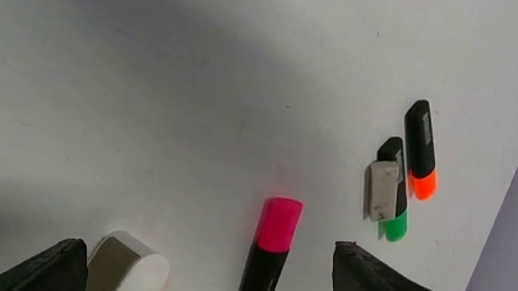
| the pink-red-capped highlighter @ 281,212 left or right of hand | right |
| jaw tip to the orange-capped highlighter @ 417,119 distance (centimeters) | 33.0 |
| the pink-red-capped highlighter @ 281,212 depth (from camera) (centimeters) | 32.0 |
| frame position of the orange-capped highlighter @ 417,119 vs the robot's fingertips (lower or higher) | higher |
